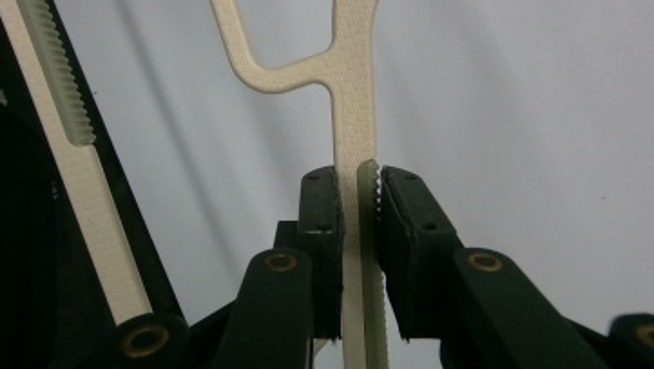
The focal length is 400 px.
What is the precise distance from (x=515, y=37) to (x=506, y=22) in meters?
0.012

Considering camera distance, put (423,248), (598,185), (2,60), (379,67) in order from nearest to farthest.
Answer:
1. (423,248)
2. (379,67)
3. (598,185)
4. (2,60)

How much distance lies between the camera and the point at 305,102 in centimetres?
24.0

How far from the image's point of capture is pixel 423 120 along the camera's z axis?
253 mm

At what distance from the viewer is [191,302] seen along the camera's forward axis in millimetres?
216

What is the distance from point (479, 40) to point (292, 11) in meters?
0.128

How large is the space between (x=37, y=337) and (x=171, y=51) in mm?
235

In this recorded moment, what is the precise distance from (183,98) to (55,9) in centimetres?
8.8

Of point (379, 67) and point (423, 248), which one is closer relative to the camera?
point (423, 248)

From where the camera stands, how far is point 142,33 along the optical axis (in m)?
0.227

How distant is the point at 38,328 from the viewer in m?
0.288

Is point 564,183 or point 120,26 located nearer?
point 120,26

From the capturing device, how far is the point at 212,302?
0.217 meters

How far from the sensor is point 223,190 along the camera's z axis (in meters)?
0.226

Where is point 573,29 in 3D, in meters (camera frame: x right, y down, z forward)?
(0.178, -0.112, 0.282)

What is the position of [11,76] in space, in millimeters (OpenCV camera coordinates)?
(-250, -86, 306)

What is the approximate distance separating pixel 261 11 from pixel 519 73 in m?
0.178

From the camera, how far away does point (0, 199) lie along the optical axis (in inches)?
10.32

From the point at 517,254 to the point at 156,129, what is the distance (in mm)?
235

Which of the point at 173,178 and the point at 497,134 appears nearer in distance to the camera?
the point at 173,178

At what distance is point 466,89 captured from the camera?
0.856ft

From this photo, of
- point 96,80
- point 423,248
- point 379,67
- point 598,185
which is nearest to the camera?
point 423,248

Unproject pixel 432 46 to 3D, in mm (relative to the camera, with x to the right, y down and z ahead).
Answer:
(70, -92, 260)
